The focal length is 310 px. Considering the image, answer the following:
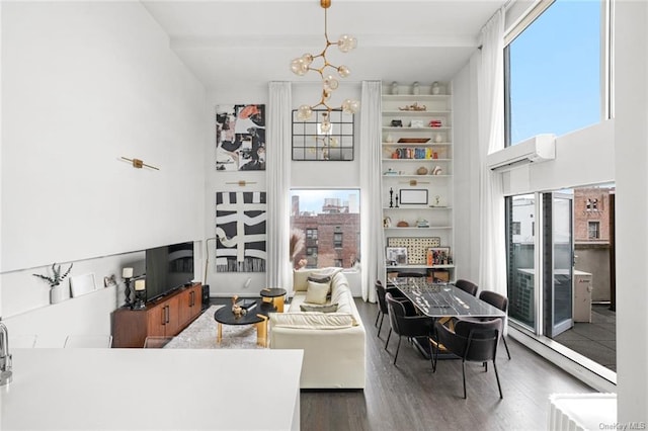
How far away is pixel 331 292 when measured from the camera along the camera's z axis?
16.8 feet

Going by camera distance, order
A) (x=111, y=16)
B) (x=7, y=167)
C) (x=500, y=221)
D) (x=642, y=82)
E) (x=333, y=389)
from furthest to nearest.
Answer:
(x=500, y=221), (x=111, y=16), (x=333, y=389), (x=7, y=167), (x=642, y=82)

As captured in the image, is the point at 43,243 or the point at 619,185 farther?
the point at 43,243

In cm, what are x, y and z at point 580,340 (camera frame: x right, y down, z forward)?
(282, 137, 339)

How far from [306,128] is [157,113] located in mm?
2864

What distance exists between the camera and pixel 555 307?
372 centimetres

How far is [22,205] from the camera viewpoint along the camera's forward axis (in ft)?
7.91

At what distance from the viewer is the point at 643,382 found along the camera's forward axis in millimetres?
984

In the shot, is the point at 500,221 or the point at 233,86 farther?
the point at 233,86

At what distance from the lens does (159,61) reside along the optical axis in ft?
15.2

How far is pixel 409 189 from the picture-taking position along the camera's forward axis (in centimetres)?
643

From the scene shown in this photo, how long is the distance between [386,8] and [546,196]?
131 inches

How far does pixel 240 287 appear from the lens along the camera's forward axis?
650cm

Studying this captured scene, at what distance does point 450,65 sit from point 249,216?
15.9 ft

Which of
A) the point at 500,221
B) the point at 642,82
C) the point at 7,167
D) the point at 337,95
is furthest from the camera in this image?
the point at 337,95

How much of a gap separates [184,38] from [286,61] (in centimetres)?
168

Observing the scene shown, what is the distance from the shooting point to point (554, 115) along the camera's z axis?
365 cm

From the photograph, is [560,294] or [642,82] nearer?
[642,82]

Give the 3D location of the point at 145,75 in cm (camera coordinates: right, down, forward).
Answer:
(-245, -192, 423)

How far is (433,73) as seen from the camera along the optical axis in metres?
5.97

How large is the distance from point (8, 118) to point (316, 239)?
4.97 m

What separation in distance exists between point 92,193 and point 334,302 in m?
3.14

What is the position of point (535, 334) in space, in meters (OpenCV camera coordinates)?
(2.67, 1.50, 3.90)
